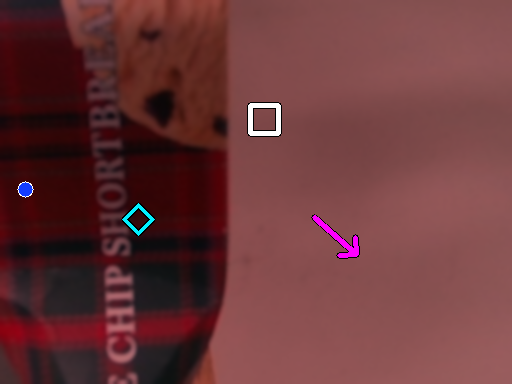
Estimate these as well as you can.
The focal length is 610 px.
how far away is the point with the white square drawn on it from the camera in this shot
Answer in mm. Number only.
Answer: 232
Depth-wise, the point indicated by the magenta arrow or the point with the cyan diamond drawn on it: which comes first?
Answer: point with the cyan diamond drawn on it
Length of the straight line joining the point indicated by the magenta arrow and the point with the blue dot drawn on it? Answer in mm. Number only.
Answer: 176
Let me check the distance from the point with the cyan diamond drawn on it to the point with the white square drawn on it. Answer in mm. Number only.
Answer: 144
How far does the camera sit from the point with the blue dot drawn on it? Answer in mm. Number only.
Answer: 90
